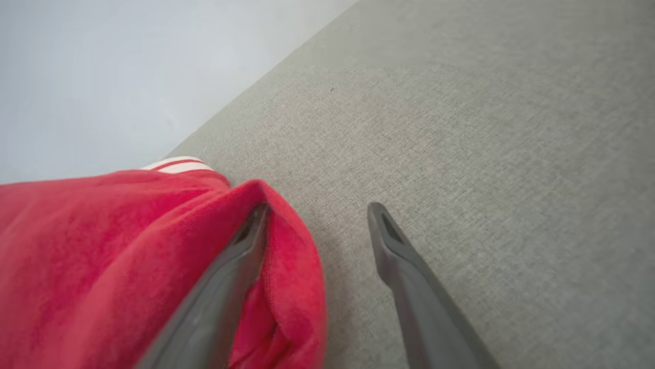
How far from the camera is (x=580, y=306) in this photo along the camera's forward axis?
0.06 m

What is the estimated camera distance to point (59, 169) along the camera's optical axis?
43.0 cm

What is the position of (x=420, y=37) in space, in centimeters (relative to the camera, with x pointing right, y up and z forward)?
(7.1, 11.1, 18.8)

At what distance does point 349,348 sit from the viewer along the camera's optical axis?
0.09 metres

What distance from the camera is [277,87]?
258 millimetres

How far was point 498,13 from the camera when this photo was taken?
16.3 centimetres

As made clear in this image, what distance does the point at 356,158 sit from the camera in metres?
0.14

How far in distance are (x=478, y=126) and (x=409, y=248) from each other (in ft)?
0.24

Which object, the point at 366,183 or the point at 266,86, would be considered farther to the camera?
the point at 266,86

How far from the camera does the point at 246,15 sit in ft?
1.38

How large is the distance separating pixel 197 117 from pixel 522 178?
517mm

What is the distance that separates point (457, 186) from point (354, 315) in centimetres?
6.5

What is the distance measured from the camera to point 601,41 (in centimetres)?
11.0

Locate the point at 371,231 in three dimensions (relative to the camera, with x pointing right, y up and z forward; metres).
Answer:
(0.017, -0.019, 0.098)

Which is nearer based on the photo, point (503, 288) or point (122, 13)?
point (503, 288)

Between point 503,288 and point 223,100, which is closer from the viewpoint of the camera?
point 503,288

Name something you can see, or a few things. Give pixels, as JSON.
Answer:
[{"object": "garment", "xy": [128, 256]}]

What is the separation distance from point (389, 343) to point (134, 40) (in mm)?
526
